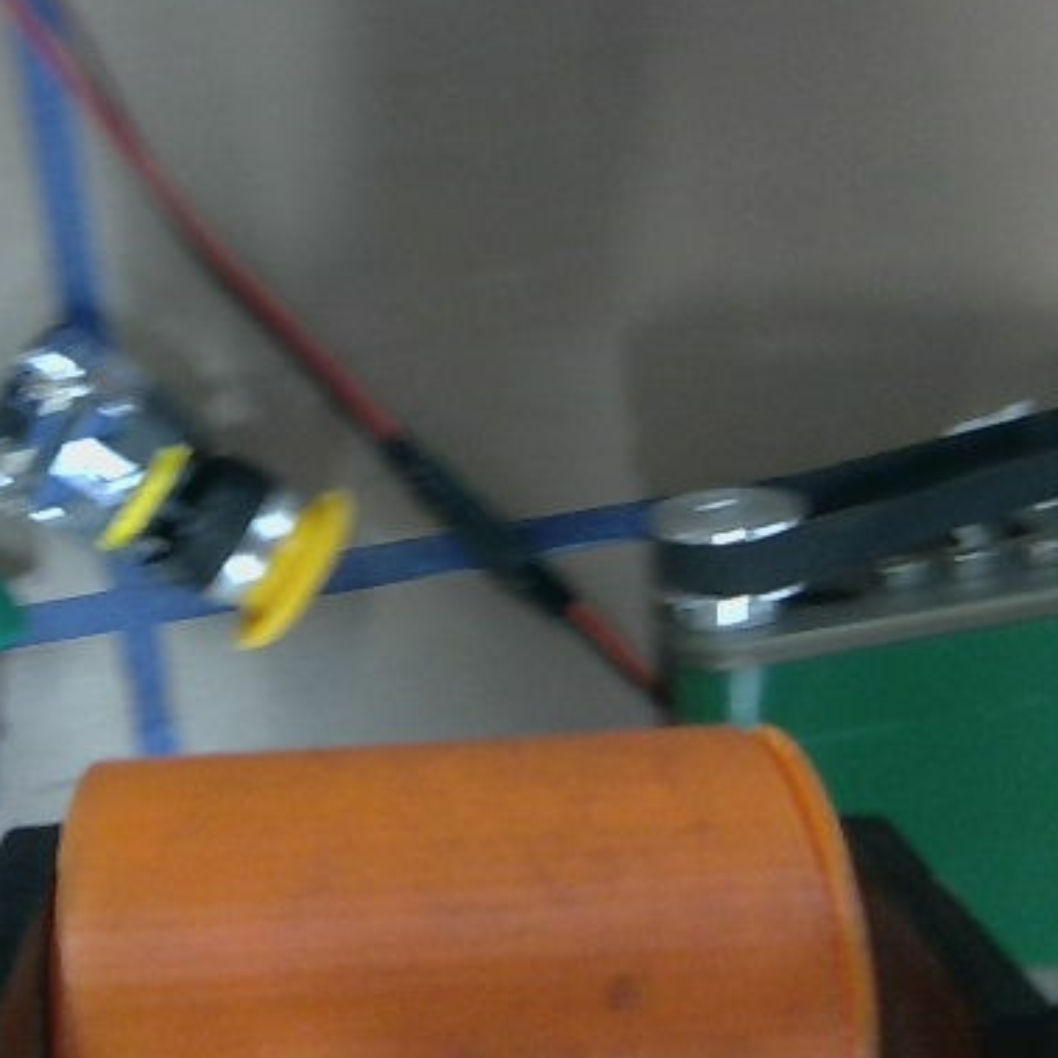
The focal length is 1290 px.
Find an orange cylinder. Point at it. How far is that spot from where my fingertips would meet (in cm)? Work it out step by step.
Where the fingertips would meet: at (437, 857), depth ≈ 16.0 cm
Orange cylinder: at (618, 891), depth ≈ 13.1 cm
Ahead = object depth − fingertip depth = 13.1 − 16.0 = -2.9 cm
Right of the fingertips ≈ 1.6 cm
Down from the fingertips ≈ -0.7 cm
Distance = √(ahead² + right² + down²) = √((-2.9)² + 1.6² + (-0.7)²) = 3.4 cm
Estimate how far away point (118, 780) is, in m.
0.144
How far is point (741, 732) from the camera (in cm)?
15.2
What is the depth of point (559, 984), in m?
0.128
